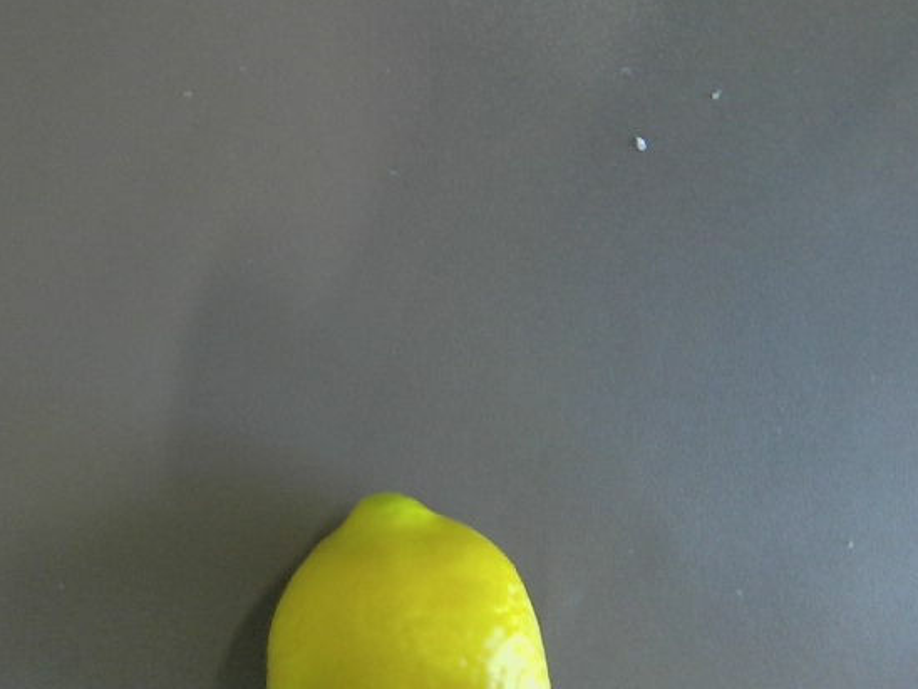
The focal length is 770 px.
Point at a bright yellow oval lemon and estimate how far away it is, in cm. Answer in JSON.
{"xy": [406, 600], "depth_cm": 15.2}
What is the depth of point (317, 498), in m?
0.20
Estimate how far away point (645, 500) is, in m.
0.21
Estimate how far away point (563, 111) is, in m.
0.20
